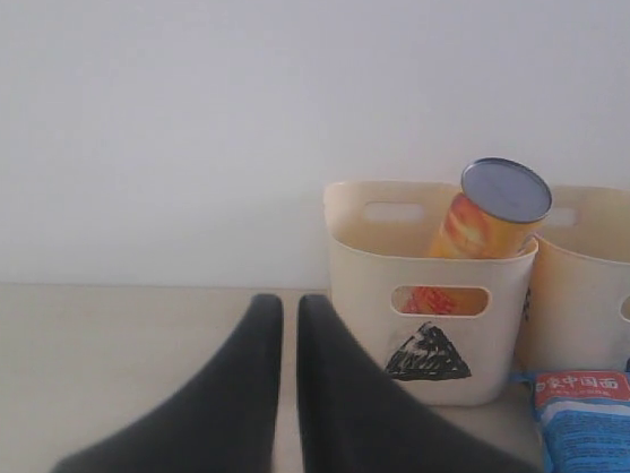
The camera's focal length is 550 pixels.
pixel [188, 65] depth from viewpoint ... 0.56 meters
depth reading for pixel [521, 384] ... 0.52 meters
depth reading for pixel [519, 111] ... 0.59 meters
